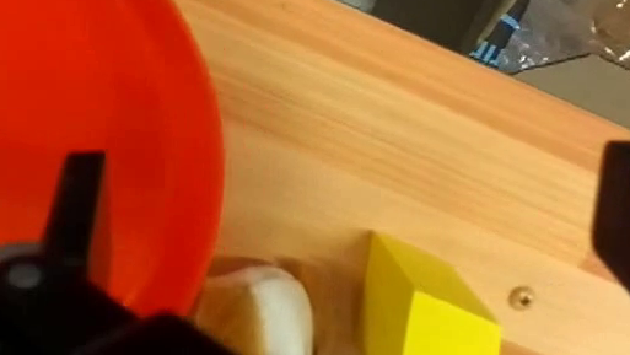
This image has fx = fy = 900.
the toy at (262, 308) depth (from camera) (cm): 26.6
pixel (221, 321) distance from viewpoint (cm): 26.7
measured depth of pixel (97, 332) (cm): 9.8
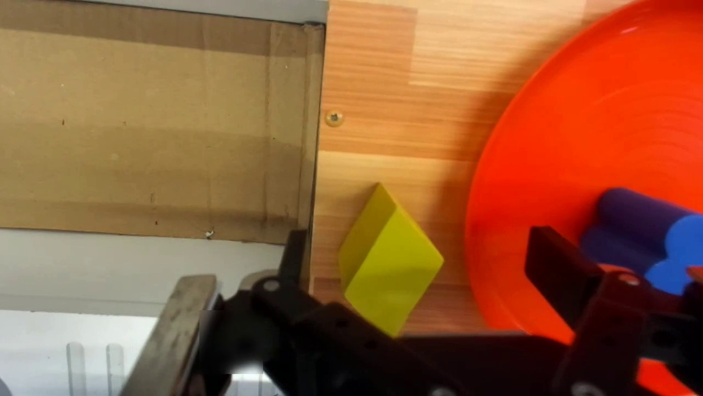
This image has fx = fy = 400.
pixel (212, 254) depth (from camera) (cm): 26.7
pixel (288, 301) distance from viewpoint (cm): 10.7
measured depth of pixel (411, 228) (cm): 15.0
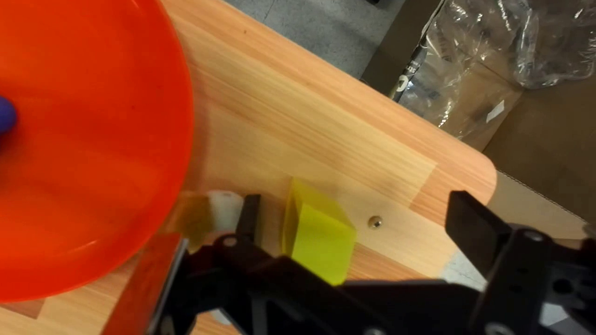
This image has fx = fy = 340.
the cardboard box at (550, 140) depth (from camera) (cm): 68.7
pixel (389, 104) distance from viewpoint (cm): 18.7
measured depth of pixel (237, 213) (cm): 16.8
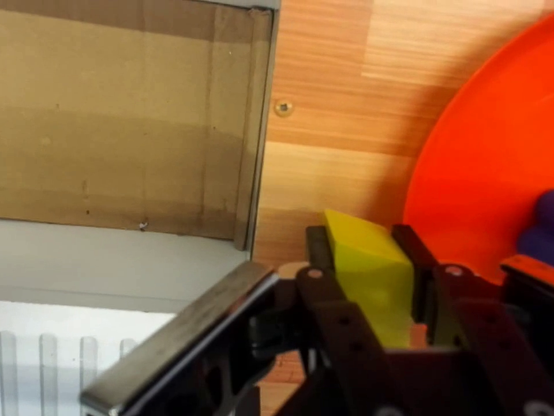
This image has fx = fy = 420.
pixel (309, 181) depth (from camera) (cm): 18.4
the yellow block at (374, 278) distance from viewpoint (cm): 14.6
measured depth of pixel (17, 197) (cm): 28.3
